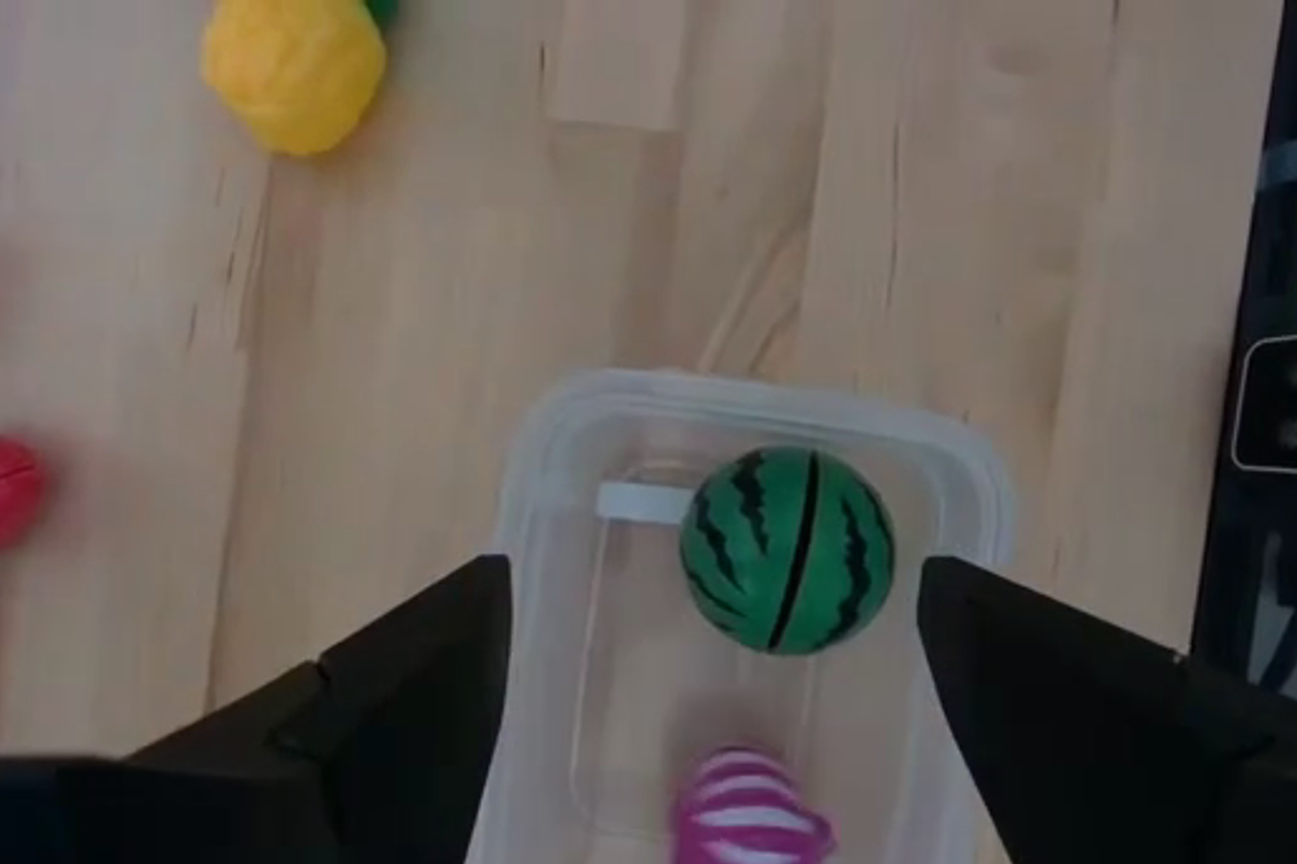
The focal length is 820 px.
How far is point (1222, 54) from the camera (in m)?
0.279
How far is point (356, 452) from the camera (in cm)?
27.9
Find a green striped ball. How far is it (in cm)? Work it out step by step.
Location: (784, 547)
Edges: (740, 456), (834, 643)
Apparent span = √((834 - 740)² + (643 - 456)²) = 209 px
Physical span ≈ 5.8 cm
Distance from the camera = focal length · physical span / apparent span = 820 · 5.8 / 209 = 22.8 cm
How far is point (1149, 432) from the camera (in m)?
0.281
